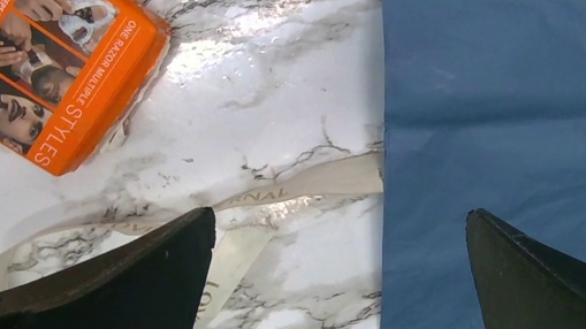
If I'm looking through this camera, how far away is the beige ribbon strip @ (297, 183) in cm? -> It's 27.6 cm away.
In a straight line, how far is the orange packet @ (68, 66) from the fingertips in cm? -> Around 17.1 cm, I'd say.
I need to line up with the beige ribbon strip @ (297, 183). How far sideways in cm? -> It comes to 3.0 cm to the left.
